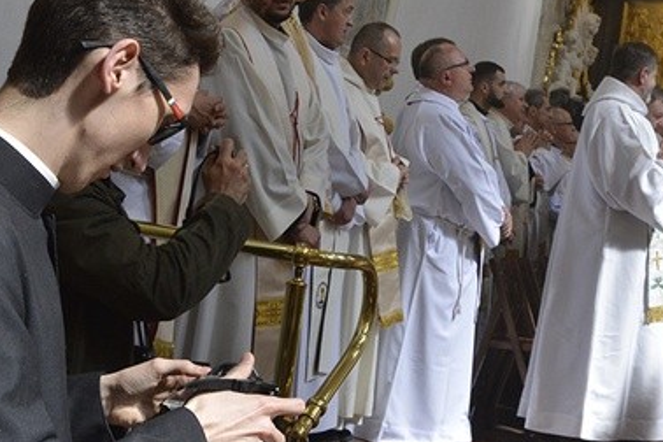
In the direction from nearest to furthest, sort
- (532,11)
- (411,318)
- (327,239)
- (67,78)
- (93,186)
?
(67,78)
(93,186)
(327,239)
(411,318)
(532,11)

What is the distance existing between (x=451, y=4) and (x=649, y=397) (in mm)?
4383

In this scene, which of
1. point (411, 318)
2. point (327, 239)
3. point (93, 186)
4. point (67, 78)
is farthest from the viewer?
point (411, 318)

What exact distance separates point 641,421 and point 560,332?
24.1 inches

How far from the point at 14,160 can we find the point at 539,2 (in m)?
14.4

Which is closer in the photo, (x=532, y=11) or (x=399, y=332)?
(x=399, y=332)

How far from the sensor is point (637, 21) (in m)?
17.0

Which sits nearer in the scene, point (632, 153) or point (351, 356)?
point (351, 356)

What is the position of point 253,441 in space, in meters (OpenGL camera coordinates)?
(-0.10, -0.28, -2.01)

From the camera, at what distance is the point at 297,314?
12.8ft

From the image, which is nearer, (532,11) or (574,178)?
(574,178)

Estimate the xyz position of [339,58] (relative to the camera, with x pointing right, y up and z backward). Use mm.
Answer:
(34, 705, -6677)

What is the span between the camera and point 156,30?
6.42 ft

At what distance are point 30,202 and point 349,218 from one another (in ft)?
14.7

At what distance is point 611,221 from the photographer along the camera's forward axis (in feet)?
26.2

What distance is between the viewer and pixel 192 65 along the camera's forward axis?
2006 millimetres

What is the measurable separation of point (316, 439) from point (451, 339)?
48.5 inches

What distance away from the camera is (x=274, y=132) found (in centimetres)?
512

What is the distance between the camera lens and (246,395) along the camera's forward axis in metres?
2.05

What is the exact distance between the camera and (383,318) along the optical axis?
23.3 ft

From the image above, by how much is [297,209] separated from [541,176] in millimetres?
5876

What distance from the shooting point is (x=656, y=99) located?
8.81 metres

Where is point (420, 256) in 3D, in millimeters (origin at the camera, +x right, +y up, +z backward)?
(443, -180, -7719)
